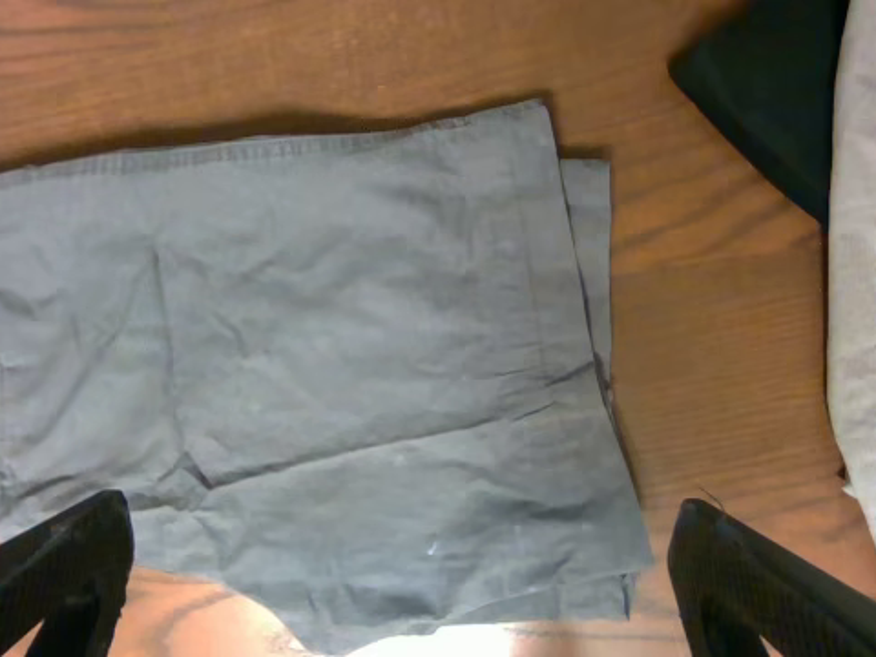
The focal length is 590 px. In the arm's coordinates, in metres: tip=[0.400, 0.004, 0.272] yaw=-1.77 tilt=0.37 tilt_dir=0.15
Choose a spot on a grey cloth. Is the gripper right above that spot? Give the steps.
Grey cloth: at (250, 329)
Spot straight below the gripper: (462, 344)
Gap right in the picture ≈ -0.139 m
Gap up in the picture ≈ 0.008 m
Picture right, in the arm's axes = (cos(yaw), sin(yaw)) = (cos(-1.77), sin(-1.77)) = (-0.198, -0.980)
Picture up, in the arm's axes = (-sin(yaw), cos(yaw)) = (0.980, -0.198)
Move = gap right × picture right + gap up × picture up = -0.139 × (-0.198, -0.980) + 0.008 × (0.980, -0.198) = (0.035, 0.135) m
New position = tip + move = (0.400, 0.004) + (0.035, 0.135) = (0.435, 0.139) m
Length of the move = √(0.035² + 0.135²) = 0.139 m
Lined up (within 0.02 m)? 0.139 ≥ 0.02, so no
